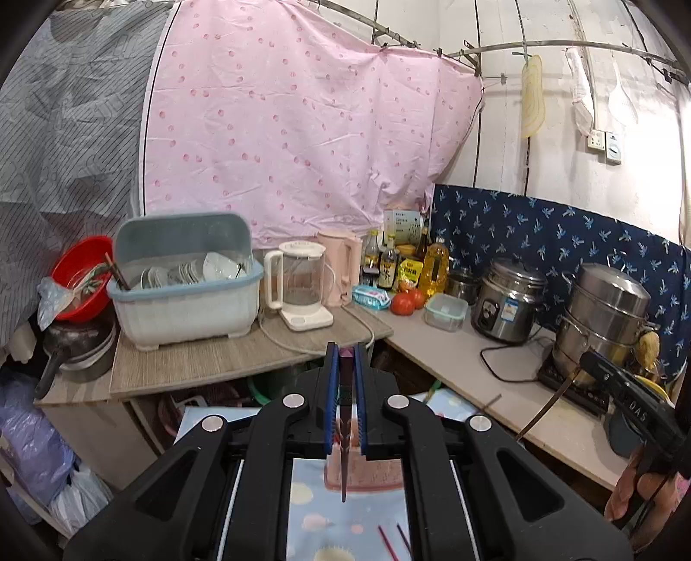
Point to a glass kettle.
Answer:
(300,288)

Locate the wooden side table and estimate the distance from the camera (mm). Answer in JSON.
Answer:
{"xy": [207, 366], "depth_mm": 541}

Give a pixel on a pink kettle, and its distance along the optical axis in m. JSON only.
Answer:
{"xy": [340, 267], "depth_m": 0.869}

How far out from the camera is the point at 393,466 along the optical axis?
33.6cm

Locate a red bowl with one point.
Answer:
(79, 272)

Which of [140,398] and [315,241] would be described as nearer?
[140,398]

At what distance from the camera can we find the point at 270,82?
2.169 ft

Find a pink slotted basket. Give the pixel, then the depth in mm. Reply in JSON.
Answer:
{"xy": [362, 475], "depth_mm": 341}

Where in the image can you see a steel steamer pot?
(599, 318)

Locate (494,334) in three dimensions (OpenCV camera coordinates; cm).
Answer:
(51.5, 18.8, 81.2)

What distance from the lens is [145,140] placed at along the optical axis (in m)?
0.528

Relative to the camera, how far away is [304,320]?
0.762 m

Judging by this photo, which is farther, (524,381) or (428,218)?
(428,218)

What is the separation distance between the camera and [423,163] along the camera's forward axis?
1.132m

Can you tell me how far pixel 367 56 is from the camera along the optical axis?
0.823m

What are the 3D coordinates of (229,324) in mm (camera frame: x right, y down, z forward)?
(-300, 114, 630)

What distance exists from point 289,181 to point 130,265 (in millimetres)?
597

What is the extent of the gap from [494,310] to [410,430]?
34.75 inches

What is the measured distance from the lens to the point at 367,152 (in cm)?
101.1

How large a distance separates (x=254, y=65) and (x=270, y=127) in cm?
23.5

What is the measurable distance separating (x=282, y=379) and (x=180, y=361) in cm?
36.0

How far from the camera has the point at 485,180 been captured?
1135 mm
